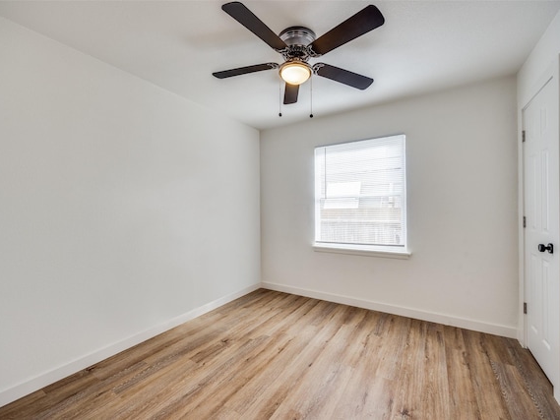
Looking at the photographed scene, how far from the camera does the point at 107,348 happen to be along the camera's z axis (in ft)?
7.52

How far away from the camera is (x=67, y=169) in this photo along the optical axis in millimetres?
2073

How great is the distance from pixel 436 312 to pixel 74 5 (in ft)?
13.4

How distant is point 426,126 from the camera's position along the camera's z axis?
2.85 m

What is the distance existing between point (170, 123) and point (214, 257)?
1696 millimetres

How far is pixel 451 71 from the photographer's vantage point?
2348 mm

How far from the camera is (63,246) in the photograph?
2.05 metres

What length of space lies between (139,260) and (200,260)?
76cm

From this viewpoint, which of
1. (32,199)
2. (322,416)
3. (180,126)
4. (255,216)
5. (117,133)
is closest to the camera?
(322,416)

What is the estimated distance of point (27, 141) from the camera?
1874mm

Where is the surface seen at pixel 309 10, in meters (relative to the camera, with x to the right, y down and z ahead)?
(0.19, -1.29, 1.64)

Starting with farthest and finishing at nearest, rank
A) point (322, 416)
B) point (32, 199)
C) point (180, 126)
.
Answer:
point (180, 126) > point (32, 199) > point (322, 416)

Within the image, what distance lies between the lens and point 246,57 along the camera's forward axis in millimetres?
2171

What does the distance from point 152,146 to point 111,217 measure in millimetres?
822

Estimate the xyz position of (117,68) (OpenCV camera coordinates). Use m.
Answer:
(-1.47, -1.29, 2.37)

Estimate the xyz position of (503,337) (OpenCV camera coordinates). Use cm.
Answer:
(219, 125, 243)

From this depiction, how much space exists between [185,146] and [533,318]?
376cm

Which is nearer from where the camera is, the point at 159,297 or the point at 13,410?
the point at 13,410

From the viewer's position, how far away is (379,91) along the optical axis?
109 inches

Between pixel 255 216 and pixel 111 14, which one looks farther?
pixel 255 216

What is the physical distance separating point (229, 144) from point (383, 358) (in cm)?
309

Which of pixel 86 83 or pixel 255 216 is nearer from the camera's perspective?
pixel 86 83

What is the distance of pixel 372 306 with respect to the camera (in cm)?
319
